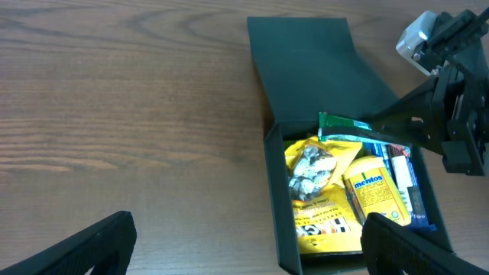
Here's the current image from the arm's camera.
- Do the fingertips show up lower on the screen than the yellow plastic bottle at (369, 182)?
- yes
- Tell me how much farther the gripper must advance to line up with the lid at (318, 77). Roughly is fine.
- 321 millimeters
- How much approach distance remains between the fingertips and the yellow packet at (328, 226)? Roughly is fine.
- 155 millimeters
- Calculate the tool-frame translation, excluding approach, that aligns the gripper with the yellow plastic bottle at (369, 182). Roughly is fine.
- 154 millimeters right, then 115 millimeters down
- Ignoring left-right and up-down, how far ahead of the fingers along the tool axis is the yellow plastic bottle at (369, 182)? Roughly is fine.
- 184 millimeters
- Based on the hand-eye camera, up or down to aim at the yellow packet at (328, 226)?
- down
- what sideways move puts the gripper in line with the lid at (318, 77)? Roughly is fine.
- 112 millimeters right
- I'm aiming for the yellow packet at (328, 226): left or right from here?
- right
